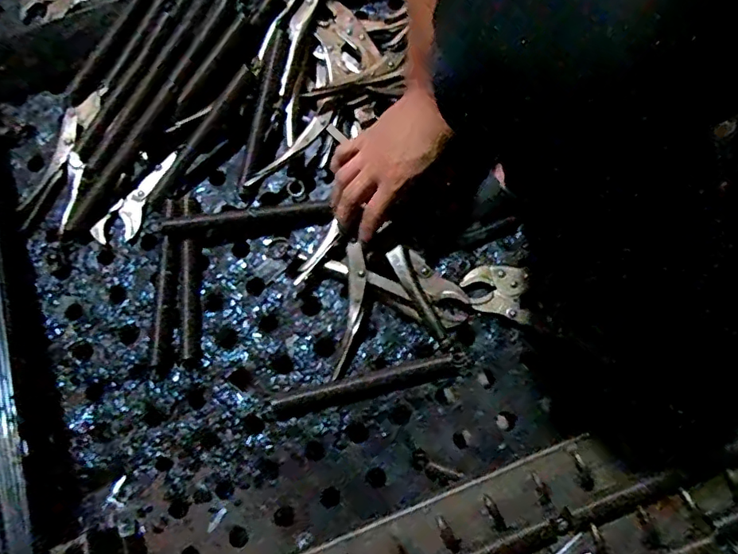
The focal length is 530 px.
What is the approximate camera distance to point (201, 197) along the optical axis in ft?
2.135

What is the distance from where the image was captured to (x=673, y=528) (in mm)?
455

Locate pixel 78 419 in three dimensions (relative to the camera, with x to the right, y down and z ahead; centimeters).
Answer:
(-31.3, 15.3, 58.0)

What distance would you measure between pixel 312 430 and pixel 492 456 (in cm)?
19.2

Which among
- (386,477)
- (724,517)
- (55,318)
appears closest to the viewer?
(724,517)

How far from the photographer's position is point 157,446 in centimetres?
58.0

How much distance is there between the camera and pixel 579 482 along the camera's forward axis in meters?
0.472

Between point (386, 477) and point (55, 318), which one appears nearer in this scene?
point (386, 477)

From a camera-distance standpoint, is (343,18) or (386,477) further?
(343,18)

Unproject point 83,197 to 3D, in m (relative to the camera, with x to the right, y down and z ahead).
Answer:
(-0.337, -0.093, 0.634)

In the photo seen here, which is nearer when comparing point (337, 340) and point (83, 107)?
point (337, 340)

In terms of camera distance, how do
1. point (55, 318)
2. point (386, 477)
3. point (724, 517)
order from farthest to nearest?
point (55, 318) > point (386, 477) > point (724, 517)

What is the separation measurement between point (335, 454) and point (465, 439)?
139 mm

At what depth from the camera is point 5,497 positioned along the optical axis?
46.3 centimetres

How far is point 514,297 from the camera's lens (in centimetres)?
59.5

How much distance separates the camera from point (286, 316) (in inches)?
24.22

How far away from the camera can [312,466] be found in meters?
0.568

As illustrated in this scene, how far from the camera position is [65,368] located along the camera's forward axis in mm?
599

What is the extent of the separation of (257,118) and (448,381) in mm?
381

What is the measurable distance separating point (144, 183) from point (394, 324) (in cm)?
34.5

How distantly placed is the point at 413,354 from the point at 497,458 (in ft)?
0.452

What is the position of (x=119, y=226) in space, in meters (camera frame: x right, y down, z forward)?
(-0.298, -0.060, 0.643)

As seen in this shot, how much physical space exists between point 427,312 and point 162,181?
351 mm
